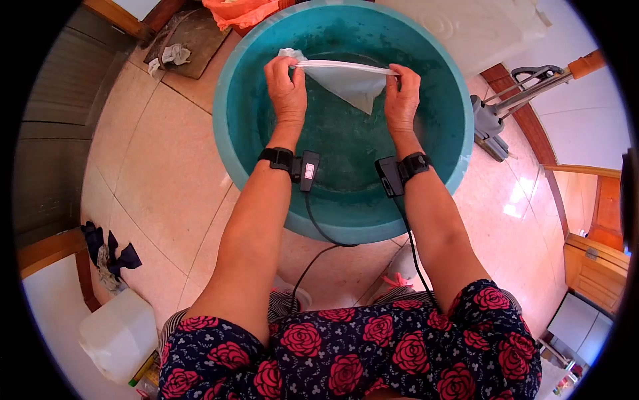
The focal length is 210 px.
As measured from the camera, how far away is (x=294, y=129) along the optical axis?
1.060ft

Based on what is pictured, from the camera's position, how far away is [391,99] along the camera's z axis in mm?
325

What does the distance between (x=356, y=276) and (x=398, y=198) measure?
1.054 ft

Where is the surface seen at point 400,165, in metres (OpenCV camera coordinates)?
(0.132, -0.060, 0.334)

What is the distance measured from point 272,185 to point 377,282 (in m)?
0.46

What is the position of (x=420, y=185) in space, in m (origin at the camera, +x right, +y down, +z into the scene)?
(0.161, -0.025, 0.315)

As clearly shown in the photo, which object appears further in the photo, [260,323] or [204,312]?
[260,323]

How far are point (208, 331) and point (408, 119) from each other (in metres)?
0.41

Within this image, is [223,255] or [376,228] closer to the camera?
[223,255]

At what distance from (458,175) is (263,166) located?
373 mm

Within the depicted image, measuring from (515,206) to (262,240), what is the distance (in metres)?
0.93

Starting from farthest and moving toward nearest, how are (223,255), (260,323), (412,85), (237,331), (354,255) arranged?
(354,255)
(412,85)
(223,255)
(260,323)
(237,331)

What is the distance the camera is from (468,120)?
0.34 meters

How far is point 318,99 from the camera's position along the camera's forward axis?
47.8cm

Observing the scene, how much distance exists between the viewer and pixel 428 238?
0.957 ft

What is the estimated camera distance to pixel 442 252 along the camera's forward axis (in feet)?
0.86

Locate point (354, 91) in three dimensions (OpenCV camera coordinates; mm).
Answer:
(75, -273, 460)

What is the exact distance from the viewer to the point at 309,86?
0.47 metres

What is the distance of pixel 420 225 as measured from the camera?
1.014ft

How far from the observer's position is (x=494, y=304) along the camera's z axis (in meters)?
0.14

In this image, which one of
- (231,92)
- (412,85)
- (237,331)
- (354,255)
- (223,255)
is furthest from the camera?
(354,255)

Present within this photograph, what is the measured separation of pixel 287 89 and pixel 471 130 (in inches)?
15.23

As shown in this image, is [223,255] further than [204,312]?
Yes
